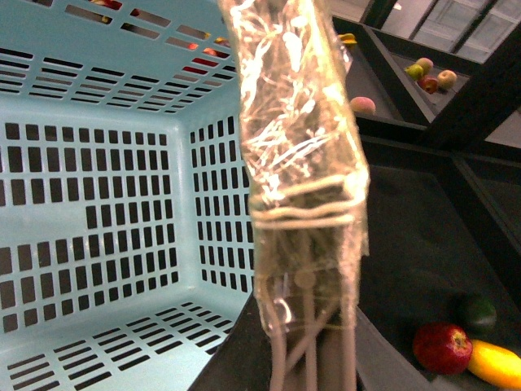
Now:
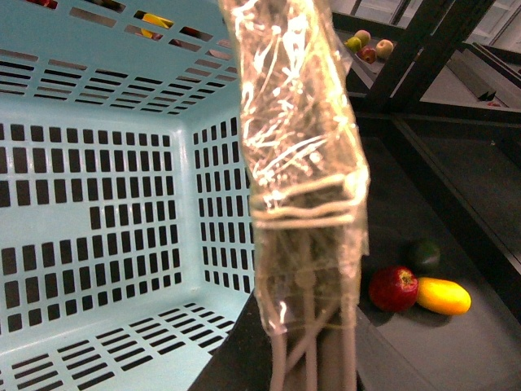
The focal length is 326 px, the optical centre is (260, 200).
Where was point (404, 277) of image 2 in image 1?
[458, 338]
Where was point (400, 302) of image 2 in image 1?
[449, 365]
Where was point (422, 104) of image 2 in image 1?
[486, 144]
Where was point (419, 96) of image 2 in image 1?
[485, 135]
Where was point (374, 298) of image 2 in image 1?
[419, 355]
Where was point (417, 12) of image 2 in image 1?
[497, 49]
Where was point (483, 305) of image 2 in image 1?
out of view
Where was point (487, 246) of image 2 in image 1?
out of view
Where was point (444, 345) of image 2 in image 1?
out of view
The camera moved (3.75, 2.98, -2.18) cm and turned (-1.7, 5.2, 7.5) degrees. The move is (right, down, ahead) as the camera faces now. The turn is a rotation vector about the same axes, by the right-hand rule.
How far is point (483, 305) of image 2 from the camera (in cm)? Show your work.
Match in image 1: out of view, so can't triangulate
Depth ≈ 68.0 cm
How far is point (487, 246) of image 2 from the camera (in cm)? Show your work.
Match in image 1: out of view, so can't triangulate
Depth ≈ 74.1 cm
